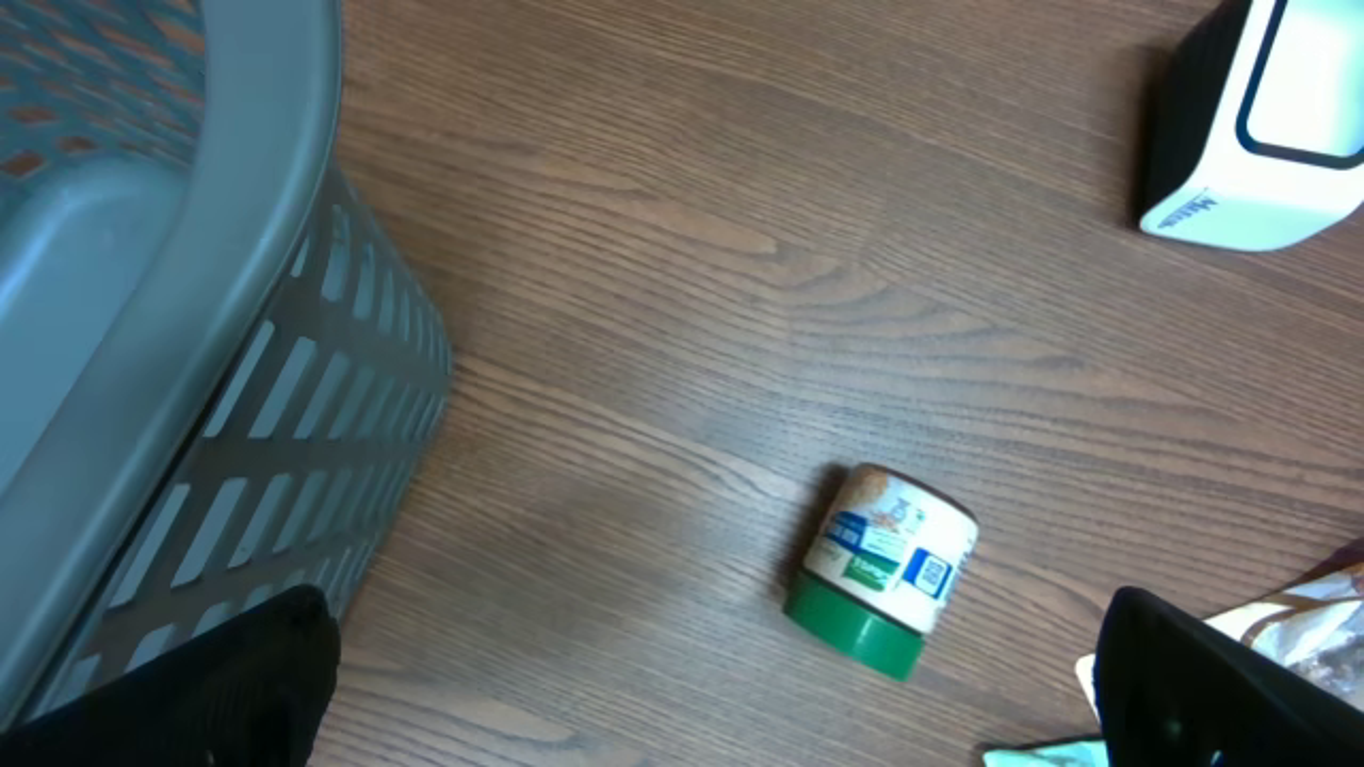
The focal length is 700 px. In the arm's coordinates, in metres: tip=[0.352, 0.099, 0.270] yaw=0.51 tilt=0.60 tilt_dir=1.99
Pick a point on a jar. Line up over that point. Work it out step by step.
Jar: pixel (885, 565)
Spot straight below the gripper: (648, 519)
Gap right in the picture ≈ 0.104 m
Gap up in the picture ≈ -0.016 m
Picture right, in the arm's axes = (cos(yaw), sin(yaw)) = (cos(0.51), sin(0.51)) = (0.873, 0.488)
Picture up, in the arm's axes = (-sin(yaw), cos(yaw)) = (-0.488, 0.873)
Move = gap right × picture right + gap up × picture up = 0.104 × (0.873, 0.488) + (-0.016) × (-0.488, 0.873) = (0.099, 0.037) m
New position = tip + move = (0.352, 0.099) + (0.099, 0.037) = (0.451, 0.136) m
Distance to move = √(0.099² + 0.037²) = 0.106 m
Already lined up (within 0.02 m)? 0.106 ≥ 0.02, so no
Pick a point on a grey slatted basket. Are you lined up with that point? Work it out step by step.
Grey slatted basket: pixel (171, 320)
Spot straight below the gripper: (648, 519)
Gap right in the picture ≈ -0.072 m
Gap up in the picture ≈ 0.041 m
Picture right, in the arm's axes = (cos(yaw), sin(yaw)) = (cos(0.51), sin(0.51)) = (0.873, 0.488)
Picture up, in the arm's axes = (-sin(yaw), cos(yaw)) = (-0.488, 0.873)
Move = gap right × picture right + gap up × picture up = -0.072 × (0.873, 0.488) + 0.041 × (-0.488, 0.873) = (-0.083, 0.001) m
New position = tip + move = (0.352, 0.099) + (-0.083, 0.001) = (0.269, 0.100) m
Distance to move = √((-0.083)² + 0.001²) = 0.083 m
Lined up (within 0.02 m)? 0.083 ≥ 0.02, so no
